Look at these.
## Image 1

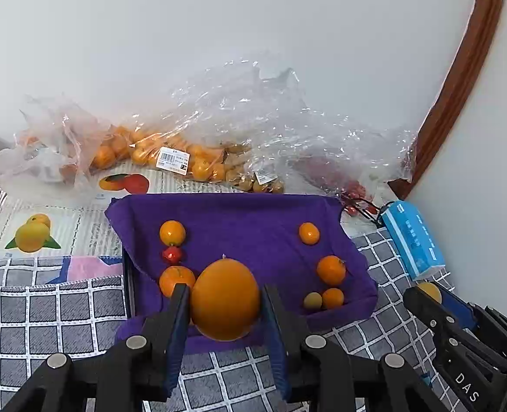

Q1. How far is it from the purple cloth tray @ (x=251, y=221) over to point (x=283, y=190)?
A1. Looks like 107mm.

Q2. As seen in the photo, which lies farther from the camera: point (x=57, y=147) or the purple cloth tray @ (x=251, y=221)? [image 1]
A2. The purple cloth tray @ (x=251, y=221).

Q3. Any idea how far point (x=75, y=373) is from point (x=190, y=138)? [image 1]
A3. My estimate is 424mm.

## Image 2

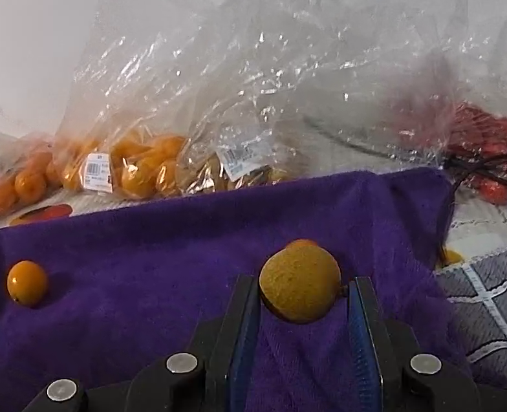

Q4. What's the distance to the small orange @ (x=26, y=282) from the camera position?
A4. 259mm from the camera.

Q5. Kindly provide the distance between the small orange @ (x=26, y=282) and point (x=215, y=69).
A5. The distance is about 242mm.

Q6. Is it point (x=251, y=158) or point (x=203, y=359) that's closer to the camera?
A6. Point (x=203, y=359) is closer to the camera.

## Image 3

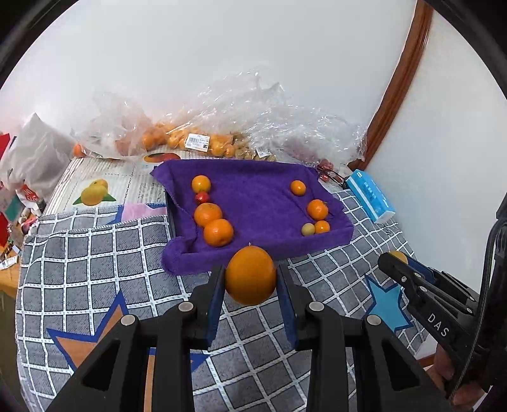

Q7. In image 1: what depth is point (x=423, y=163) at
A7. About 664mm from the camera.

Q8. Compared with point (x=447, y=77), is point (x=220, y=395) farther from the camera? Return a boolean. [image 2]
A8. false

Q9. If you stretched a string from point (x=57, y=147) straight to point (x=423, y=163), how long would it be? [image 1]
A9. I get 843mm.

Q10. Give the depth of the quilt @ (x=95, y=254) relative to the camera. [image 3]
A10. Roughly 205mm from the viewpoint.

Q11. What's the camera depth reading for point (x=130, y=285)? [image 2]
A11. Estimated at 271mm.

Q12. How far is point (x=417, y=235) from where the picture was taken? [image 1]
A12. 445mm or so.

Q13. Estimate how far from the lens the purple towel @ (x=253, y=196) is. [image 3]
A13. It's 376mm away.

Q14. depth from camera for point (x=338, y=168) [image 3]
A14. I'd estimate 565mm.

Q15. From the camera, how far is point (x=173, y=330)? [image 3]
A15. About 61mm from the camera.

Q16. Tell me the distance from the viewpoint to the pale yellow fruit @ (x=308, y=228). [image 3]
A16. It's about 334mm away.

